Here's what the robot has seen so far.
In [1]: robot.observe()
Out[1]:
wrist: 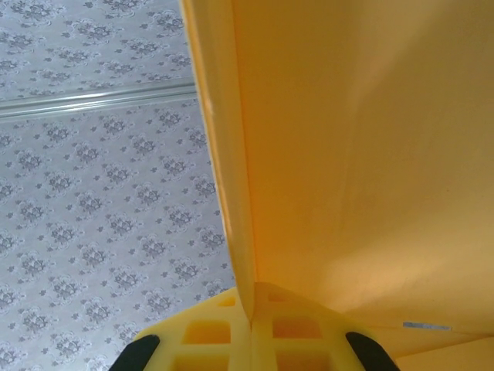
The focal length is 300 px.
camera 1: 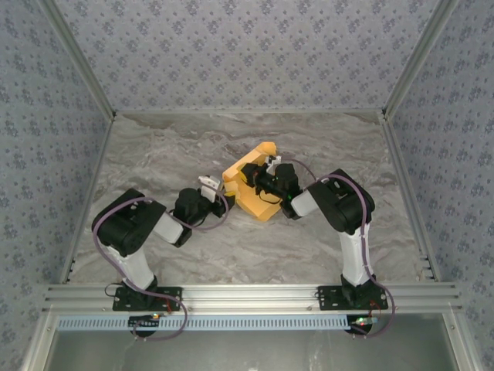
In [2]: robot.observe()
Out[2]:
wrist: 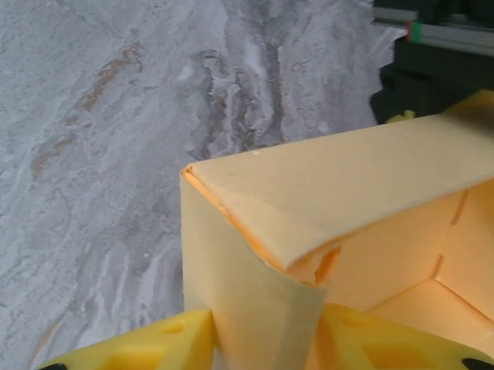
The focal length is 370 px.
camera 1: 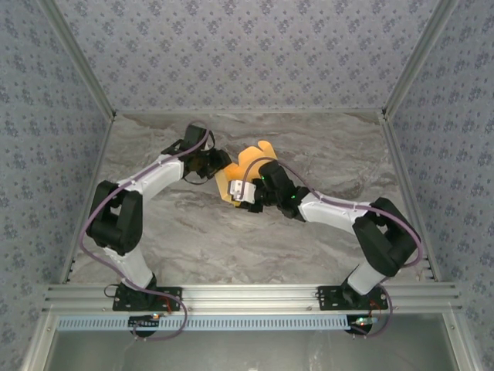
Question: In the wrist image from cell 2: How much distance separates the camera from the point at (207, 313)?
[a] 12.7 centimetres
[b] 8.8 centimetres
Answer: b

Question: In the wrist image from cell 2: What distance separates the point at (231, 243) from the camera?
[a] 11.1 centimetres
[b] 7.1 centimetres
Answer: b

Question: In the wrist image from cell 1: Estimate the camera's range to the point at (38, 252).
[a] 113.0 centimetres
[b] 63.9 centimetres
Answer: b

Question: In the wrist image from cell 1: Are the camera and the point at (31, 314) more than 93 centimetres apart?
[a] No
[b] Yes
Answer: a

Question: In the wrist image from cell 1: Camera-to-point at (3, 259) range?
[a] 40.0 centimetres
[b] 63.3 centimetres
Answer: b

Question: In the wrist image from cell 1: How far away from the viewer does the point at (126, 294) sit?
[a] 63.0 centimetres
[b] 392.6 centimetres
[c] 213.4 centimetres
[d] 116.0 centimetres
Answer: a

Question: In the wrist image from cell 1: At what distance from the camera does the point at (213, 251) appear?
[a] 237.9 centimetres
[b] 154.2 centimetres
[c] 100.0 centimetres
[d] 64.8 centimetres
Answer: d

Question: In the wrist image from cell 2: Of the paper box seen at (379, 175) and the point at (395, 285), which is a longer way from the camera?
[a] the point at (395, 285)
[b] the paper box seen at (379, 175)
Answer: a

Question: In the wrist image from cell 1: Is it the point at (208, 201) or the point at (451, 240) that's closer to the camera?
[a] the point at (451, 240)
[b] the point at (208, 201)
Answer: a

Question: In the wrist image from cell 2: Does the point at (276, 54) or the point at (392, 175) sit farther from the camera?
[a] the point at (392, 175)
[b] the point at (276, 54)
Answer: b

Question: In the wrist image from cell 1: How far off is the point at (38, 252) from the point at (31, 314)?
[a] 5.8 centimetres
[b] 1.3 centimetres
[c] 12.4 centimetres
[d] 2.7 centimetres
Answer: c

